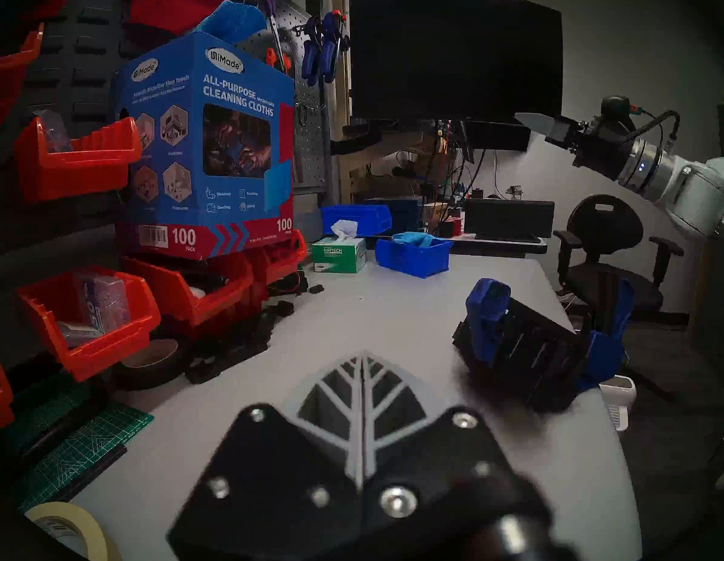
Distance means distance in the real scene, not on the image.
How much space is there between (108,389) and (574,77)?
9.885 ft

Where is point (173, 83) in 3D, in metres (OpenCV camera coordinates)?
(-0.195, -0.203, 0.261)

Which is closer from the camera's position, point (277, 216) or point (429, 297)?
point (277, 216)

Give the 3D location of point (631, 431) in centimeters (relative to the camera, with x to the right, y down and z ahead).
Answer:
(130.3, 73.4, 114.5)

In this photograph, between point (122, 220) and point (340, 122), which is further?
point (340, 122)

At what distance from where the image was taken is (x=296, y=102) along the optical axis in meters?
0.723

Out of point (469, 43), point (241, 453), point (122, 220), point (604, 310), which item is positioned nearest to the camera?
point (241, 453)

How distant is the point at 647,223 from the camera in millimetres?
1983

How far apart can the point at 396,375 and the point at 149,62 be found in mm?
412

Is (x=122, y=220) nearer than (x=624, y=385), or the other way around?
(x=122, y=220)

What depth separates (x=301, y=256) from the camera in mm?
510

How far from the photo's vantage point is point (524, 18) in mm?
630

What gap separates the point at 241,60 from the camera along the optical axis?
0.978 ft

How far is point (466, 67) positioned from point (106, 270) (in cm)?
84.2

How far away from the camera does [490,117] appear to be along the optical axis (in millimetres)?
722

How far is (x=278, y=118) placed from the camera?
38.1 cm

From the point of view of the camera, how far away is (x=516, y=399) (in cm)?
31.0

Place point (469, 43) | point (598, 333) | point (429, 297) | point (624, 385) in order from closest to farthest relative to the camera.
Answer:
point (598, 333), point (429, 297), point (469, 43), point (624, 385)

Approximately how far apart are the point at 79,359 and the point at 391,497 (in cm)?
29.0

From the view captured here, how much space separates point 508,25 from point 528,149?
72.87 inches

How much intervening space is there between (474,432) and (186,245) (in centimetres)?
33.2

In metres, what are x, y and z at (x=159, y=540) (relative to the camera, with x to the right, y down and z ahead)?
(-0.150, 0.194, 0.166)

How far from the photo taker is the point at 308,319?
0.520 metres
